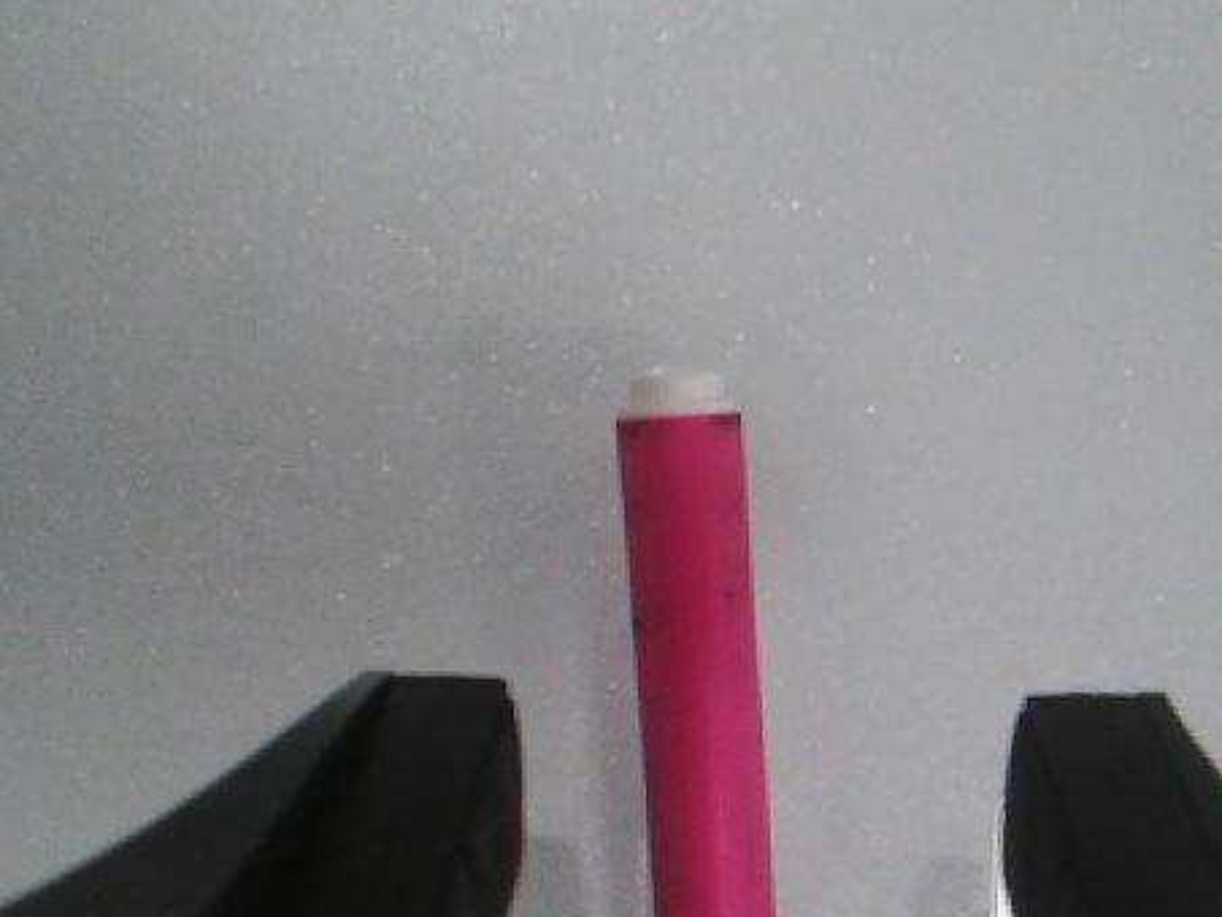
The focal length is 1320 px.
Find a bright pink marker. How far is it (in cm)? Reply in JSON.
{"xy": [679, 434], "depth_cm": 16.0}
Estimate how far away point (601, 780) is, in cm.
17.6
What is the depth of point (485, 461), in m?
0.17
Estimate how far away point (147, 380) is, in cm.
16.8
